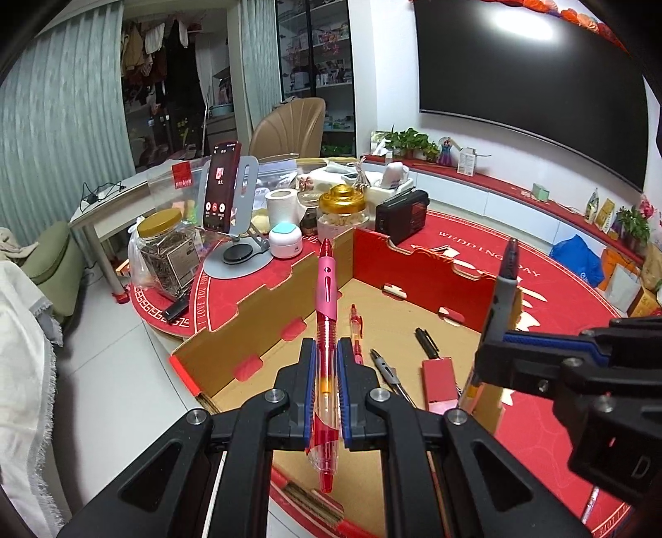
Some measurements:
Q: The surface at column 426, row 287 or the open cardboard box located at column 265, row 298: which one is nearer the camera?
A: The open cardboard box located at column 265, row 298
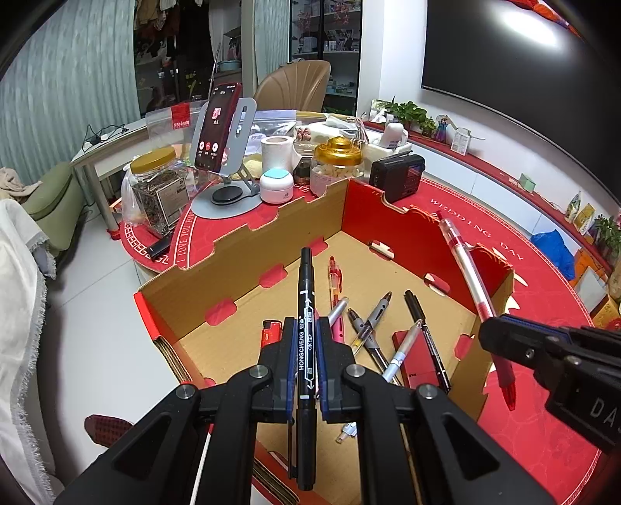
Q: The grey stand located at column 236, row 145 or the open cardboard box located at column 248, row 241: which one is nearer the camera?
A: The open cardboard box
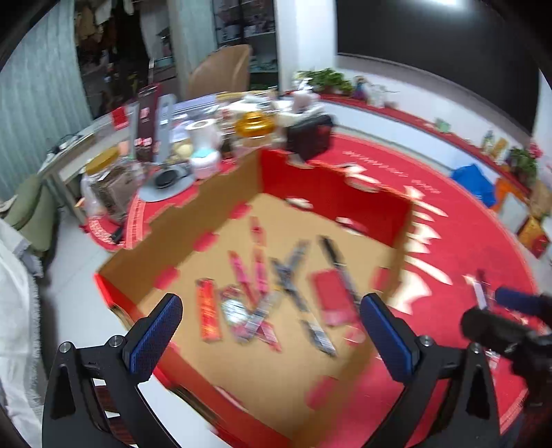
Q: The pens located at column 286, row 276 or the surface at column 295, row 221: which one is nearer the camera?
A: The pens located at column 286, row 276
